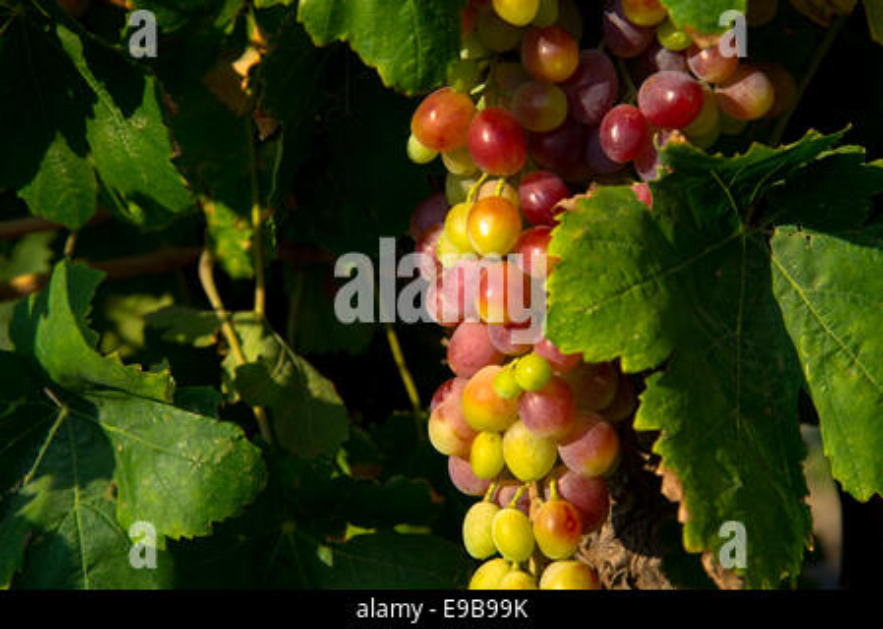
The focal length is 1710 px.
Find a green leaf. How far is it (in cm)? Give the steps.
Location: (705, 331)
Edge pixels: (677, 146), (748, 582)
Span in pixels = √((748 − 677)² + (582 − 146)²) = 442 px
Physical span ≈ 12.5 cm
Depth = focal length × physical span / span in pixels = 1710 × 12.5 / 442 = 48.4 cm
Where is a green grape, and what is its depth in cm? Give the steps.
Location: (569, 576)
Edge pixels: (541, 576), (596, 576)
Span in pixels = 596 − 541 = 55 px
Physical span ≈ 1.6 cm
Depth = focal length × physical span / span in pixels = 1710 × 1.6 / 55 = 49.7 cm
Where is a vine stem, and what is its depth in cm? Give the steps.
Location: (256, 228)
Edge pixels: (250, 116), (262, 315)
Span in pixels = √((262 − 250)² + (315 − 116)²) = 199 px
Physical span ≈ 7.6 cm
Depth = focal length × physical span / span in pixels = 1710 × 7.6 / 199 = 65.3 cm
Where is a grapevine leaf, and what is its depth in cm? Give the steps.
Location: (128, 134)
Edge pixels: (61, 24), (164, 223)
Span in pixels = √((164 − 61)² + (223 − 24)²) = 224 px
Physical span ≈ 7.5 cm
Depth = focal length × physical span / span in pixels = 1710 × 7.5 / 224 = 57.3 cm
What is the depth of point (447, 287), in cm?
51.5
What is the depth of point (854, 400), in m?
0.489
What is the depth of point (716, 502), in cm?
47.4
